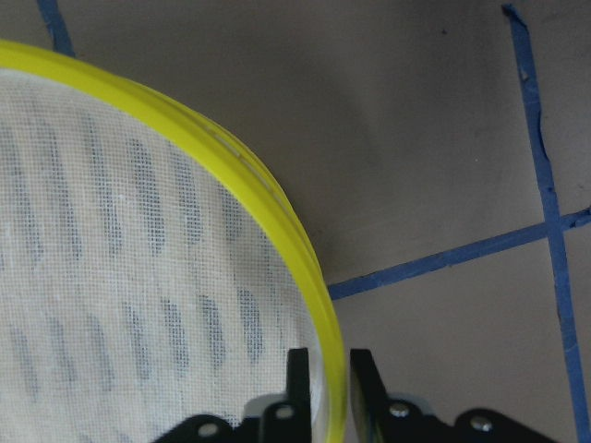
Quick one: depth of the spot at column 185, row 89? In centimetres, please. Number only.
22.7
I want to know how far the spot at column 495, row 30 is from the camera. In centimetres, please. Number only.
23.7
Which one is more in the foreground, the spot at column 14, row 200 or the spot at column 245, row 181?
spot at column 245, row 181
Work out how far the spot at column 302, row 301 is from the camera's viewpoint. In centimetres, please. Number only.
14.9
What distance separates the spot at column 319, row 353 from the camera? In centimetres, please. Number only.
15.1
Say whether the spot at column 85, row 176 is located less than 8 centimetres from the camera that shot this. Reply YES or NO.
NO.
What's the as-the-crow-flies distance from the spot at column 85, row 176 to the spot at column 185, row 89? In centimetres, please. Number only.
9.6
